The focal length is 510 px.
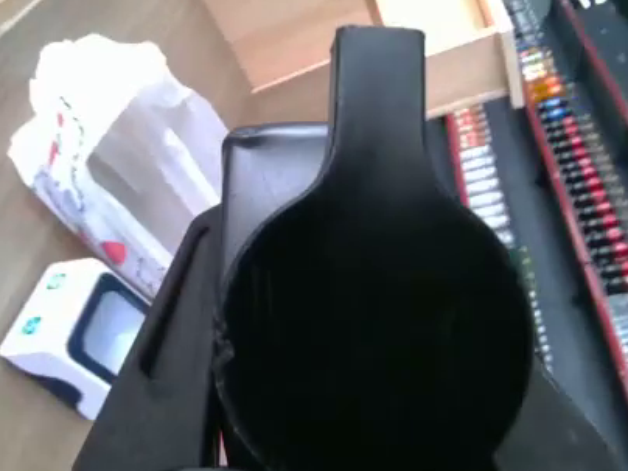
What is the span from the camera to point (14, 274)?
0.382m

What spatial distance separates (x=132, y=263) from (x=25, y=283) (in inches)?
3.58

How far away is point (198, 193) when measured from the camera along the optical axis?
575mm

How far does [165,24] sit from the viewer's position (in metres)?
0.684

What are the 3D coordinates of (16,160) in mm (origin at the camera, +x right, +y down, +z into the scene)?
(-249, -63, 401)

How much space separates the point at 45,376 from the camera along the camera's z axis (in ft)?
1.224

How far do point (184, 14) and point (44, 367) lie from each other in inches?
22.44

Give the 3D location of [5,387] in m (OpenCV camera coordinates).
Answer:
(-0.231, 0.114, 0.353)

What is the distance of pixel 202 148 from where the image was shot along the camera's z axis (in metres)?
0.577

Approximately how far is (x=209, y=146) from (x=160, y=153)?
2.42 inches

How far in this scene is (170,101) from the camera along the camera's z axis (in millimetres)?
534

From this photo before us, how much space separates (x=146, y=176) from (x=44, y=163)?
0.152 m

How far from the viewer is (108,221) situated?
41.8 cm

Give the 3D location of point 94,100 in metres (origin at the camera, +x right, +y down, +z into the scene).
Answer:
(-0.175, -0.108, 0.389)

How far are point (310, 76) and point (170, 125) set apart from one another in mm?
407

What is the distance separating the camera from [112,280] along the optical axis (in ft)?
1.338

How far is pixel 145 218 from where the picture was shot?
1.776ft

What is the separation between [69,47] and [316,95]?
54.1 centimetres
